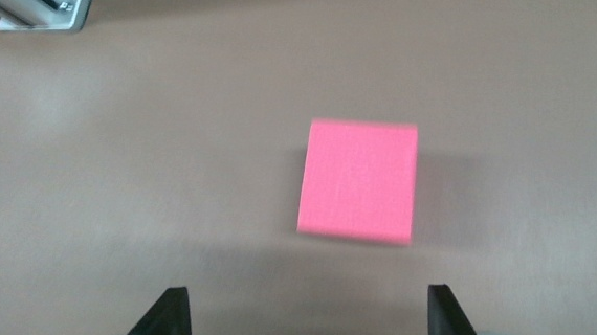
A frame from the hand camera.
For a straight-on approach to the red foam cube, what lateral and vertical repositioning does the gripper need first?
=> Right: 0.023 metres, up: 0.034 metres
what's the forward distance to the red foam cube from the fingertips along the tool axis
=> 0.055 metres
